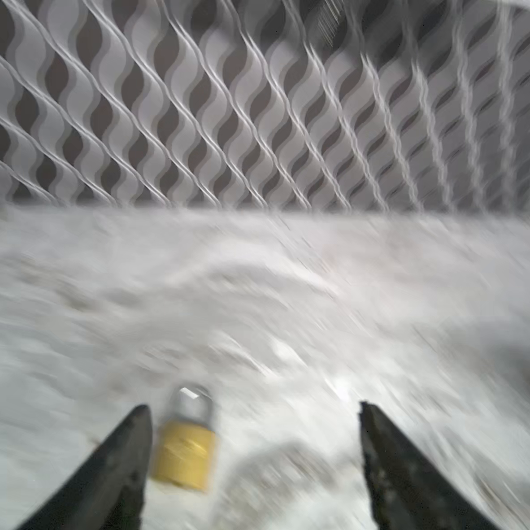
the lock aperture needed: 1.8 inches
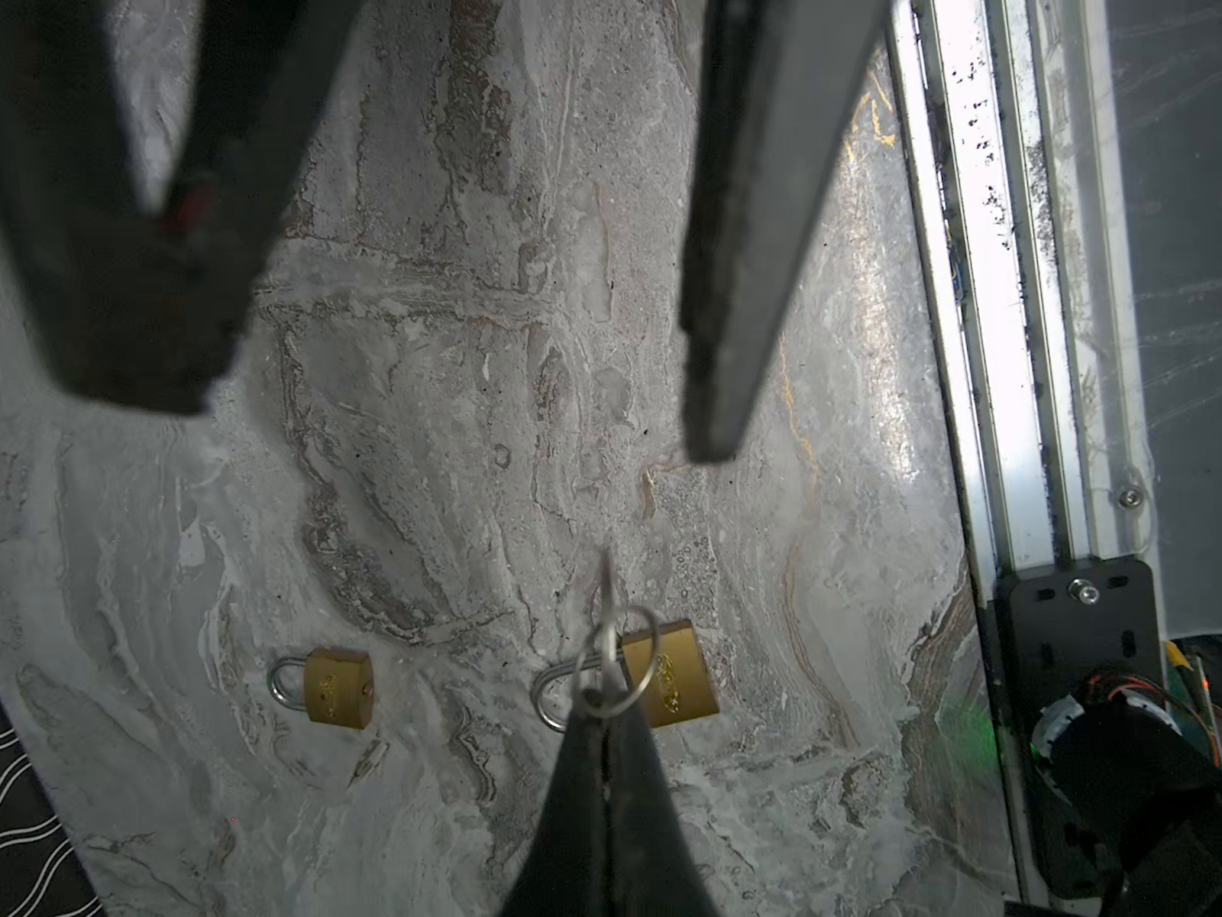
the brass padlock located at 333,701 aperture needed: 1.9 inches
